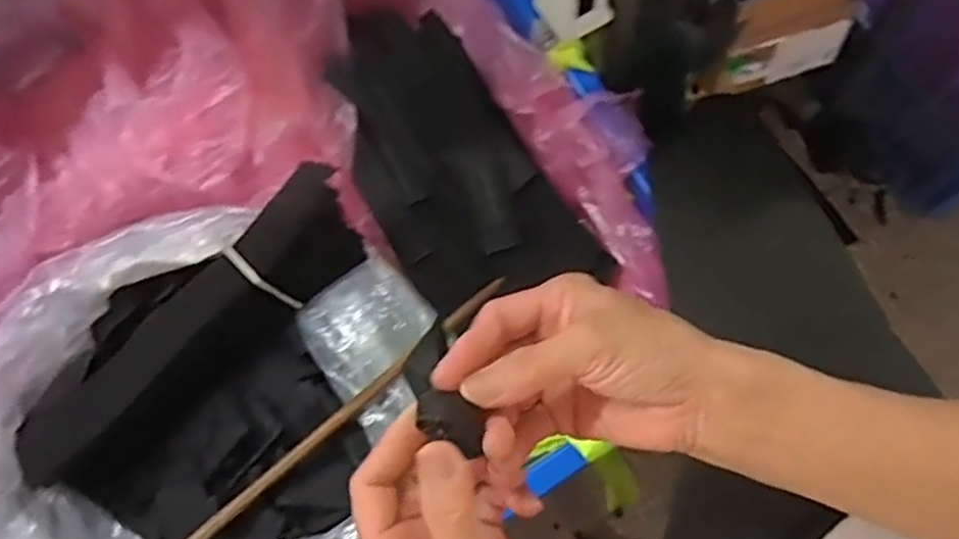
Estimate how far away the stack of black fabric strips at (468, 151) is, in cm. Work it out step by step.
Opposite edges: (350, 19), (536, 284)
Real size ~ 31.3 cm
Apparent size = sqrt((536 - 350)**2 + (284 - 19)**2) = 324 px
Focal length ~ 710 px
Depth = focal length * real size / apparent size = 710 * 31.3 / 324 = 68.6 cm
